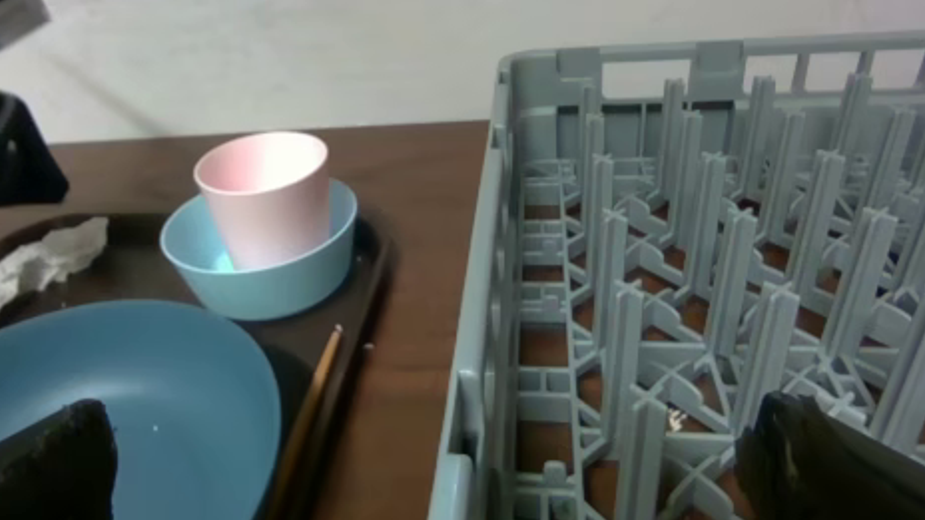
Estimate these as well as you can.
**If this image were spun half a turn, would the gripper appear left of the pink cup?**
Yes

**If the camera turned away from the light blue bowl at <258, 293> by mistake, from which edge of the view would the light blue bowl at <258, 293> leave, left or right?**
Left

